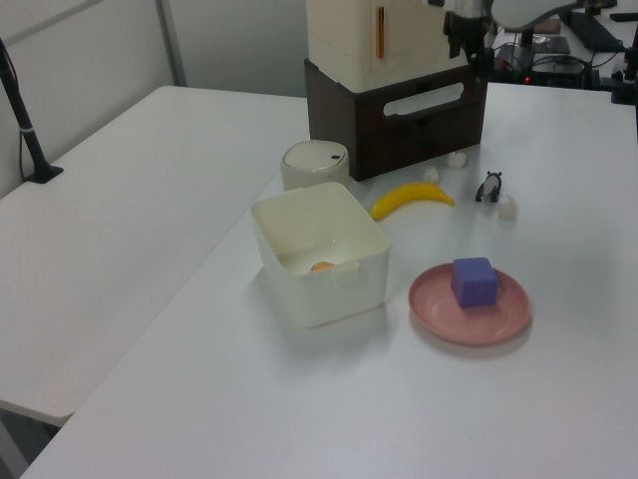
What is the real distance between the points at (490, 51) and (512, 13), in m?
0.198
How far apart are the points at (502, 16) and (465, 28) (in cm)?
17.3
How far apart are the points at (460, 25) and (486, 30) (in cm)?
5.5
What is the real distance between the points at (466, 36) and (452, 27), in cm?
3.3
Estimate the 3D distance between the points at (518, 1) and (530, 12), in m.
0.026
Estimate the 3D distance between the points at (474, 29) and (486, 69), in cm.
9.2
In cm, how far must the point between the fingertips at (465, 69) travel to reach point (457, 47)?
4.8
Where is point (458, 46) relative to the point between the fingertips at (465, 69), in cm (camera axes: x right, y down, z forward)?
-1.4, -4.7, 0.1
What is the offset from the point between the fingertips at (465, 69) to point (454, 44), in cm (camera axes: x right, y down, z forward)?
-2.4, -4.8, -0.8
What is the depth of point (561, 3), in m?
0.898
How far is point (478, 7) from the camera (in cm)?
105.0
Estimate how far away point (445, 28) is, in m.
1.220
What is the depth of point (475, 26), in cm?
109.4
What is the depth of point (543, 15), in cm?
92.2
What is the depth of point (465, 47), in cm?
115.3
